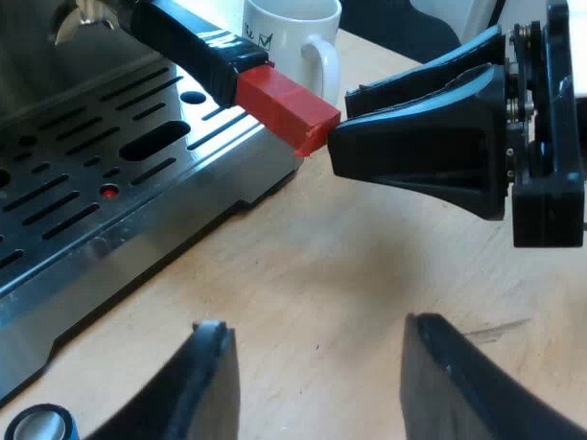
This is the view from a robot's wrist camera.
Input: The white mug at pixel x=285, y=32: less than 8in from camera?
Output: nope
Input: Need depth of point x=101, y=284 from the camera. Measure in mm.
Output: approx. 312mm
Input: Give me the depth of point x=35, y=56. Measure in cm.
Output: approx. 36.9cm
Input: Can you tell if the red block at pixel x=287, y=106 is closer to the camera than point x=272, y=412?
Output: yep
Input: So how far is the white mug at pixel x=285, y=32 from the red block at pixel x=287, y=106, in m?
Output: approx. 0.232m
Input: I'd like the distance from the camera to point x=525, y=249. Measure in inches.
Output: approx. 17.6in
